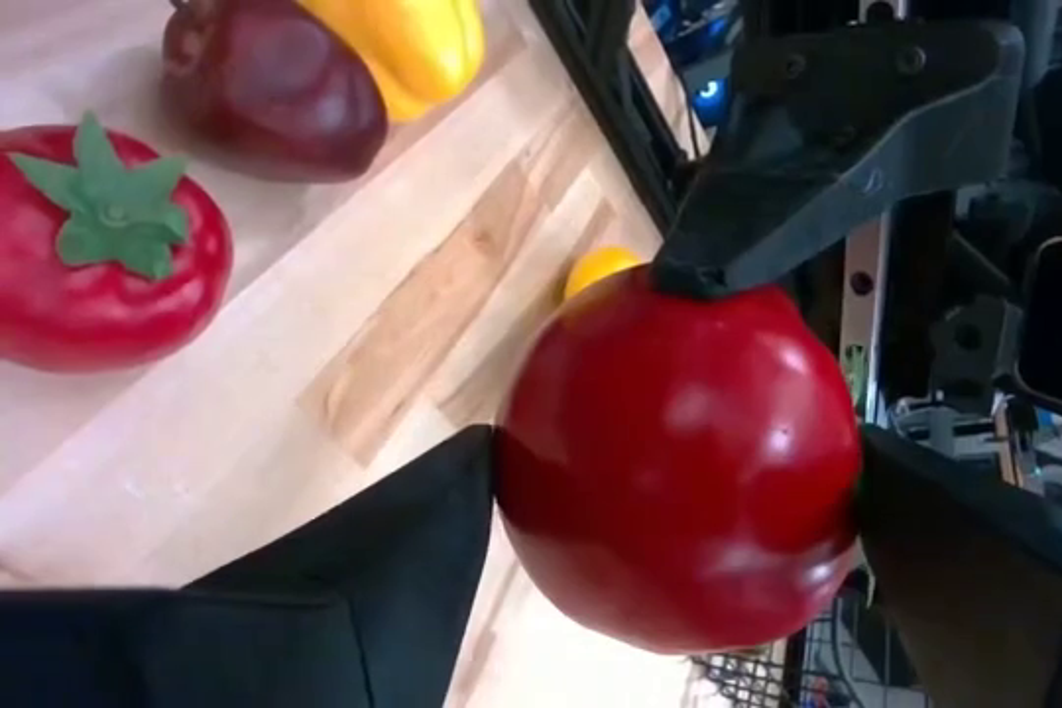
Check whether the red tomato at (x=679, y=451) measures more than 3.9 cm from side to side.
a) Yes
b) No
a

